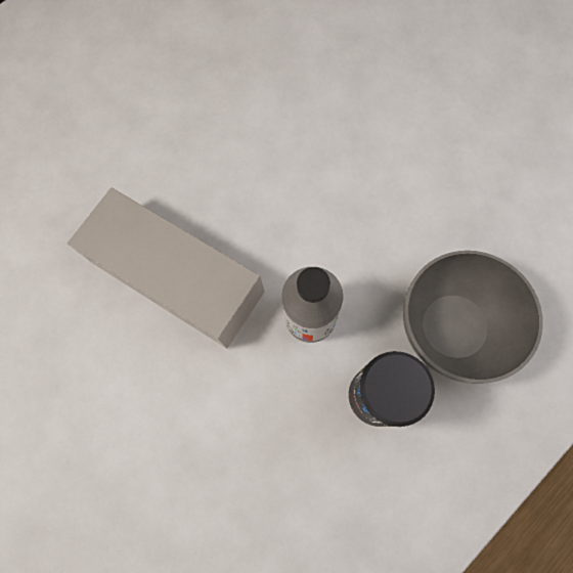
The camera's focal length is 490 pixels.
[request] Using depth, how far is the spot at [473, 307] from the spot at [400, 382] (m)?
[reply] 0.19 m
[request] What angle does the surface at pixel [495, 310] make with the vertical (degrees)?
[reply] 41 degrees
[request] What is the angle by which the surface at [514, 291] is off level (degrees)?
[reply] 73 degrees
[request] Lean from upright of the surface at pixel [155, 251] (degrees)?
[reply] 90 degrees
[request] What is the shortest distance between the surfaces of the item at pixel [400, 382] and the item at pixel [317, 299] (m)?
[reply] 0.05 m
